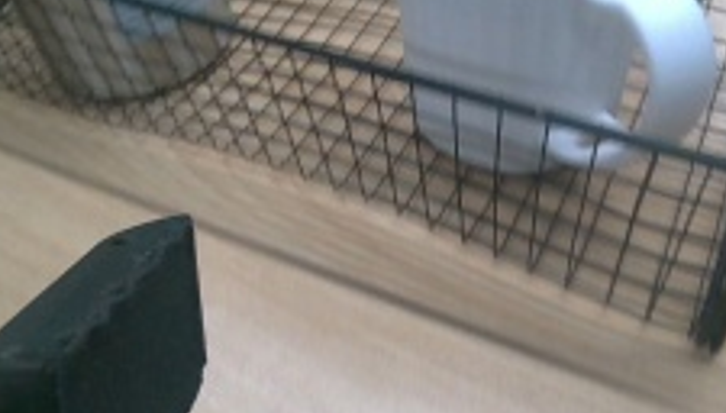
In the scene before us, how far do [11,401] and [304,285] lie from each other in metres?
0.176

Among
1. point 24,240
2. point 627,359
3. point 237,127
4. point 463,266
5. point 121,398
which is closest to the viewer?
point 121,398

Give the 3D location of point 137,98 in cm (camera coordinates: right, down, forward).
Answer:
(-9.8, -4.7, 31.4)

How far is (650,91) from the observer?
0.174m

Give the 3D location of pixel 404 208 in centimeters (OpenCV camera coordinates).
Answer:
(1.6, 0.1, 25.4)

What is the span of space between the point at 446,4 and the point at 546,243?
0.088 metres

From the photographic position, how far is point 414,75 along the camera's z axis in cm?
18.0

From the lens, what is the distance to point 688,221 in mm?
233

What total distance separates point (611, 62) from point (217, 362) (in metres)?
0.155

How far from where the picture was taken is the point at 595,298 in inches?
8.69

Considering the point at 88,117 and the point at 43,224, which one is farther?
the point at 88,117

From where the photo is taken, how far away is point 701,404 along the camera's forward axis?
194mm

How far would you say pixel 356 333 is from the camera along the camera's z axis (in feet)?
0.737

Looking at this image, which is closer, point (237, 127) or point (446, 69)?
point (446, 69)

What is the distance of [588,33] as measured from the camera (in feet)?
0.653

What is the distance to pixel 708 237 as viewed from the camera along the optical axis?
0.752ft

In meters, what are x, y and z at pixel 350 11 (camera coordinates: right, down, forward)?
(-0.005, -0.093, 0.338)

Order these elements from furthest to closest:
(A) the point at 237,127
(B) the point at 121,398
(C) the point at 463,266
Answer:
(A) the point at 237,127
(C) the point at 463,266
(B) the point at 121,398

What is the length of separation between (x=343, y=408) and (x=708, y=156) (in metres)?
0.124

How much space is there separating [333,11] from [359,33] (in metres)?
0.024

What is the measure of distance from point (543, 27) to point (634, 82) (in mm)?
107

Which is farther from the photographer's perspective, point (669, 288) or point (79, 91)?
point (79, 91)

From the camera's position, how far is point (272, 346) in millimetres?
226
